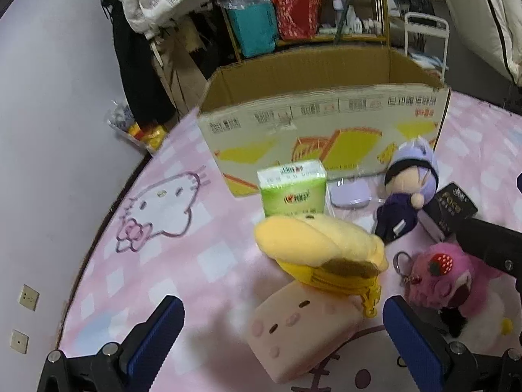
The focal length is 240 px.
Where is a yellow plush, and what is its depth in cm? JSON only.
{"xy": [328, 253], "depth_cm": 14.4}
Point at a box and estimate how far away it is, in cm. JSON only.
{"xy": [341, 106], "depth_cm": 17.7}
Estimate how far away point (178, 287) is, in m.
0.219
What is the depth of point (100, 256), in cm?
28.1
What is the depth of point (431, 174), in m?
0.170
